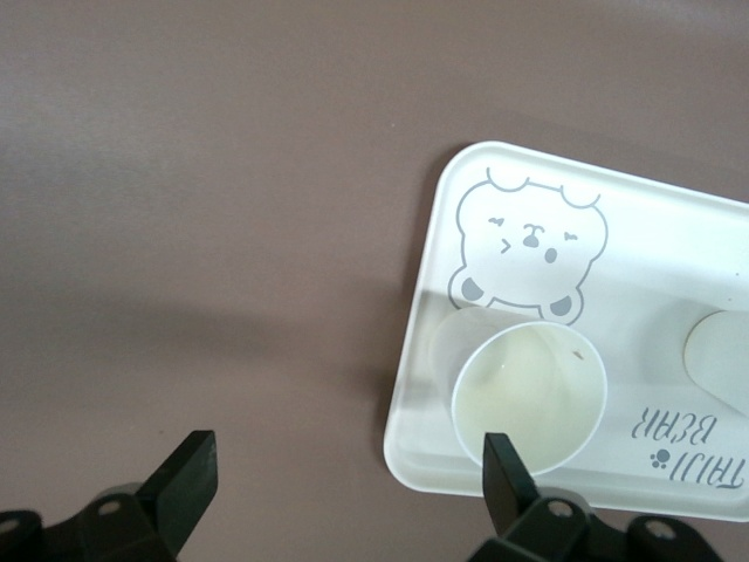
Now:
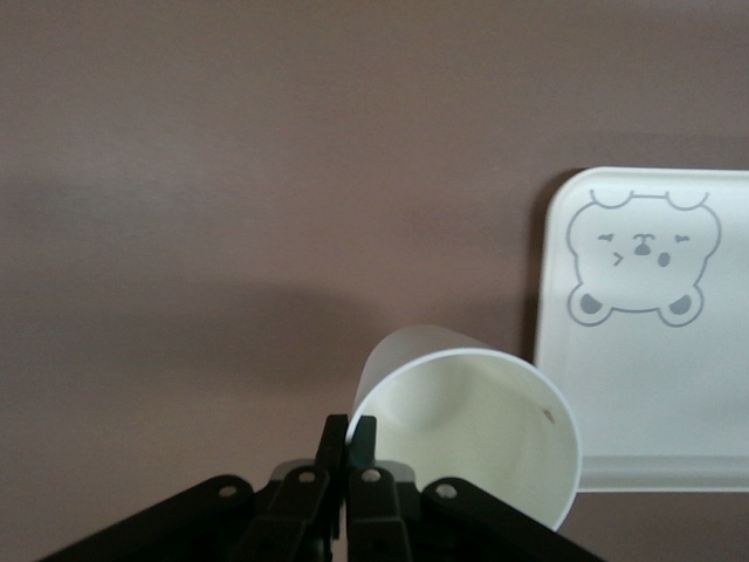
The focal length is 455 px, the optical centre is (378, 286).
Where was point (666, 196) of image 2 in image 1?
[560, 189]
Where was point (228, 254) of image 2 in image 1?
[68, 162]
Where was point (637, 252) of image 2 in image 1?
[525, 242]
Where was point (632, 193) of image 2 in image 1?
[528, 180]
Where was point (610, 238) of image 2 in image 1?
[500, 222]
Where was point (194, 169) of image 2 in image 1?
[37, 50]
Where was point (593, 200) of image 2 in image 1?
[488, 179]
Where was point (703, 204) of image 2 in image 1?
[595, 205]
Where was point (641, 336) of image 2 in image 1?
[519, 333]
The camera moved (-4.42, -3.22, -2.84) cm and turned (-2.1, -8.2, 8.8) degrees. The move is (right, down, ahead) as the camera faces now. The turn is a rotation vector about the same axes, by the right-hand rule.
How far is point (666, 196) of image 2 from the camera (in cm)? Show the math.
Same point in image 1: (560, 189)
Lens distortion: small
Corrected for the turn = (560, 189) rotated by (2.1, 8.2, -8.8) degrees = (622, 130)
Shift in y = 130 − 196 = -66 px
Pixels from centre = 130 − 286 = -156 px
Depth = (focal length × move down − pixels from centre × move ahead) / shift = (455 × (-3.22) − (-156) × (-2.84)) / (-66) = (-1465.1 − 443.04) / (-66) = -1908.14 / (-66) = 28.9 cm
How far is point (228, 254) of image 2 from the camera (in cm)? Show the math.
Same point in image 1: (68, 162)
Lens distortion: small
Corrected for the turn = (68, 162) rotated by (2.1, 8.2, -8.8) degrees = (138, 196)
Shift in x = 138 − 228 = -90 px
Pixels from centre = 138 − 378 = -240 px
Depth = (focal length × move right − pixels from centre × move ahead) / shift = (455 × (-4.42) − (-240) × (-2.84)) / (-90) = (-2011.1 − 681.6) / (-90) = -2692.7 / (-90) = 29.9 cm
